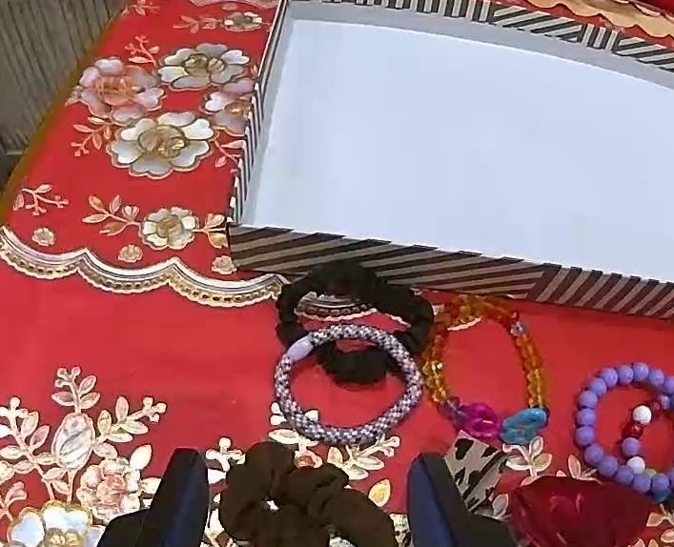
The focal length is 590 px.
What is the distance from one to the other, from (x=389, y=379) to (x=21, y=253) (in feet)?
0.650

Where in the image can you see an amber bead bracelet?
(488, 364)

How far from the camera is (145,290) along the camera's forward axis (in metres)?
0.281

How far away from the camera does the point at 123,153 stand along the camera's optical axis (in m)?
0.328

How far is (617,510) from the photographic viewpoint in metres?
0.221

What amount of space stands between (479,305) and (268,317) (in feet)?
0.338

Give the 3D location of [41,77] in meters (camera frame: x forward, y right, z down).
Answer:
(1.041, -0.589, -0.412)

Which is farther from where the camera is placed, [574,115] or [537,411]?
[574,115]

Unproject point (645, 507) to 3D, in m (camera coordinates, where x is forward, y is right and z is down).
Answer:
(0.225, 0.142, 0.102)

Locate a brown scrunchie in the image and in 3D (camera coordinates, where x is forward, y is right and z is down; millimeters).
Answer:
(302, 545), at (203, -12, 101)

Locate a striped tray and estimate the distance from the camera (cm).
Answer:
[494, 277], 27.1 cm

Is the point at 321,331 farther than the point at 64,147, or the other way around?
the point at 64,147

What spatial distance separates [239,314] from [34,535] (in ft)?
0.464

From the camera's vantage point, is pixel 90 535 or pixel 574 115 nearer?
pixel 90 535

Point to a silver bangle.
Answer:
(347, 385)

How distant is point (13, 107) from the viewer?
1.112 m

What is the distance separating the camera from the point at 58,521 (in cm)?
21.6

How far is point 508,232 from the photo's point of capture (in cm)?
31.3

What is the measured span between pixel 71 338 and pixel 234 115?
0.169 metres

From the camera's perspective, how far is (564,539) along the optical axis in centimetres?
20.8

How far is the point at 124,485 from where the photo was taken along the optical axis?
9.01 inches

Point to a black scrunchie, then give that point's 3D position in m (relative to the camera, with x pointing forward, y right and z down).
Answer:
(359, 288), at (0.273, 0.011, 0.007)
